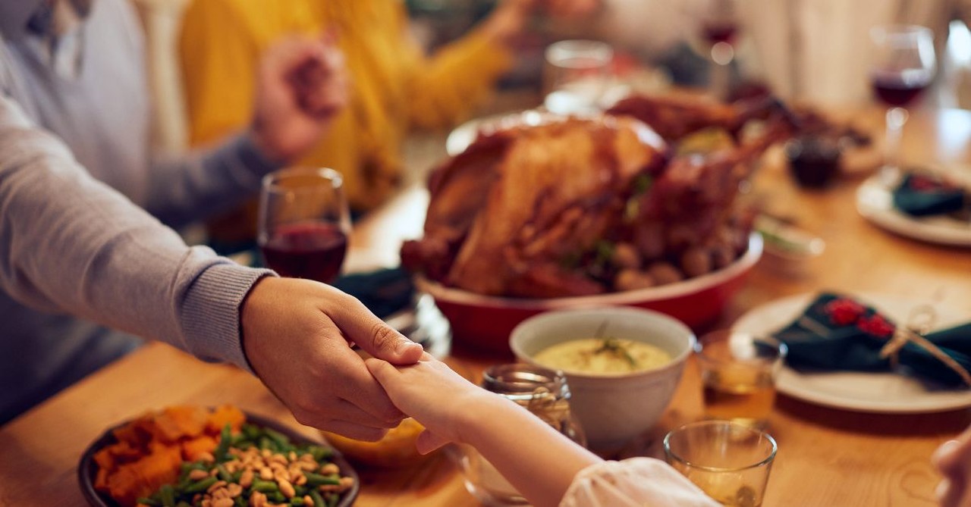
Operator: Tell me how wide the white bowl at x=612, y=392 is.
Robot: Around 134 mm
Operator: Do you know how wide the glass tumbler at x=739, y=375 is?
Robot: Around 80 mm
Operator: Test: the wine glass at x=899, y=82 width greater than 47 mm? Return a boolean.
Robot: True
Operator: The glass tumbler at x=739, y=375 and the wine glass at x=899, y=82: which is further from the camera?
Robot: The wine glass
